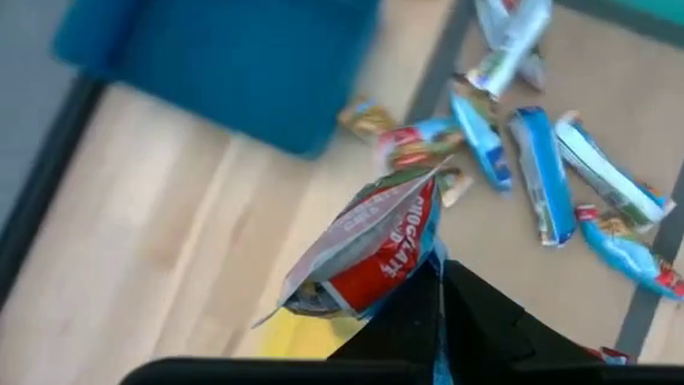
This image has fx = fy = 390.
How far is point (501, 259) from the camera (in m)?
0.38
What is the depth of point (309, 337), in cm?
38.0
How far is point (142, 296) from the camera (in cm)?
38.8
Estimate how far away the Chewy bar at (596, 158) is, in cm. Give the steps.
Physical span ≈ 13.2 cm
Edges: (559, 121), (659, 221)
Apparent span = √((659 − 559)² + (221 − 121)²) = 141 px
Depth = focal length × physical span ÷ apparent span = 390 × 13.2 ÷ 141 = 36.5 cm
